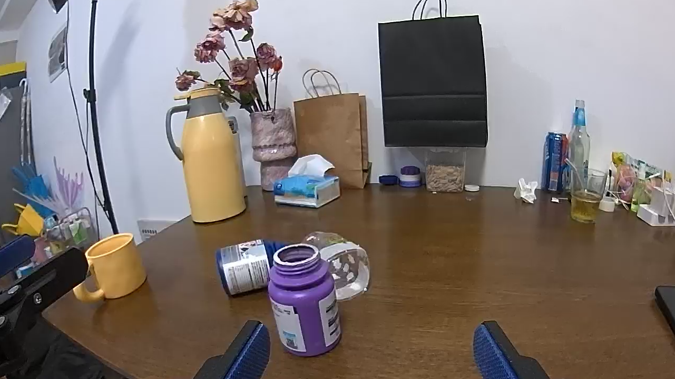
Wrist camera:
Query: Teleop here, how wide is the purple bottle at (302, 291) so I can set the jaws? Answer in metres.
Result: Roughly 0.058 metres
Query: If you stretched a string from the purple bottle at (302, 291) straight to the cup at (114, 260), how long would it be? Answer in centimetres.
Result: Roughly 34.0 centimetres
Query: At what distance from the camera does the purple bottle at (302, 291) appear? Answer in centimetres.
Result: Roughly 27.0 centimetres
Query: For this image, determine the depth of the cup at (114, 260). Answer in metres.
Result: Roughly 0.370 metres
